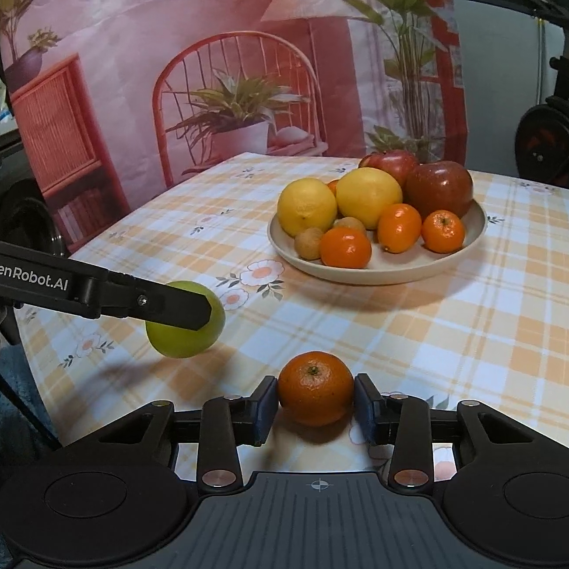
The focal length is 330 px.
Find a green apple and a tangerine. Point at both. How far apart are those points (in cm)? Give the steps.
Green apple: pixel (173, 342), depth: about 16.7 cm
Tangerine: pixel (314, 384), depth: about 13.1 cm
Gap in the image plane: about 7.8 cm
Depth gap = 16.7 - 13.1 = 3.6 cm
Distance = sqrt(gap in the image plane^2 + depth gap^2) = sqrt(7.8^2 + 3.6^2) = 8.6 cm
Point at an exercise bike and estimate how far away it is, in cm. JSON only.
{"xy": [565, 147], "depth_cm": 83.8}
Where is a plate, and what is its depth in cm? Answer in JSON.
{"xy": [375, 273], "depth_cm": 20.9}
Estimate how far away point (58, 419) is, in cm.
18.6
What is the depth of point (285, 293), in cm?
25.4
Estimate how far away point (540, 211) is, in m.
0.297
